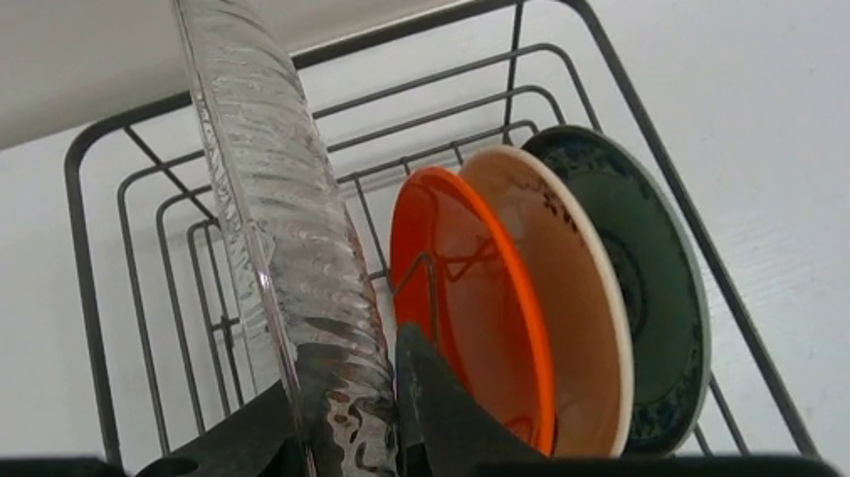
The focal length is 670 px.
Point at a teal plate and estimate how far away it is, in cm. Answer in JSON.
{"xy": [637, 224], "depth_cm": 26.1}
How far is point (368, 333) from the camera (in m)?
0.12
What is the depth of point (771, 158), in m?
0.38
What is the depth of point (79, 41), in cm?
37.6
